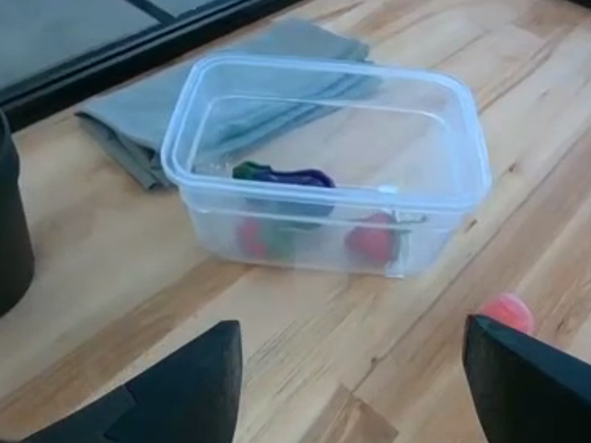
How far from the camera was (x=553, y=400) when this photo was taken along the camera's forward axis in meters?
0.07

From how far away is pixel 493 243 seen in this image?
354 millimetres

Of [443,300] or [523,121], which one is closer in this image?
[443,300]

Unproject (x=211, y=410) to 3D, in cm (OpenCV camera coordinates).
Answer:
(-1.4, 3.0, 8.1)

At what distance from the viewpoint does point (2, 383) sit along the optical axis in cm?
27.1

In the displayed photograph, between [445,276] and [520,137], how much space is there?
173 millimetres

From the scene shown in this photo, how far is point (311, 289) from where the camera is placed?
1.053 feet

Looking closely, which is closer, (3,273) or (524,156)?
(3,273)

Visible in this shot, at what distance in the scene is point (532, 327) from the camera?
29.5 cm

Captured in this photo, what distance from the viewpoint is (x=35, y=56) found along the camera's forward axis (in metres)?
2.08

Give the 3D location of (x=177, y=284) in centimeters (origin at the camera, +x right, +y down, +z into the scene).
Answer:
(-7.3, 3.9, 31.9)

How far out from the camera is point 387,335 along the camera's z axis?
0.988 feet

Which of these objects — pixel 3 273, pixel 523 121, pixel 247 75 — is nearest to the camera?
pixel 3 273

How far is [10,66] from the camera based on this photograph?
6.643 ft

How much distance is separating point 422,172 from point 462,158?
0.10 metres

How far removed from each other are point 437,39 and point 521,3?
147mm

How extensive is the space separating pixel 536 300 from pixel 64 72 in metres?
0.40

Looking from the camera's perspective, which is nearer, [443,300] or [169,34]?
[443,300]

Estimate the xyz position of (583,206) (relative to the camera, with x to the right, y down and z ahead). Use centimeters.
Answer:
(21.6, -1.1, 38.2)

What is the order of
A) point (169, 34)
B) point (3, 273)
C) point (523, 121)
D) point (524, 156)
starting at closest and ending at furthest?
point (3, 273), point (524, 156), point (523, 121), point (169, 34)

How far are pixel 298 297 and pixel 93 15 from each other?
7.859 ft

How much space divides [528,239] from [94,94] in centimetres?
36.4

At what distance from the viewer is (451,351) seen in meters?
0.29
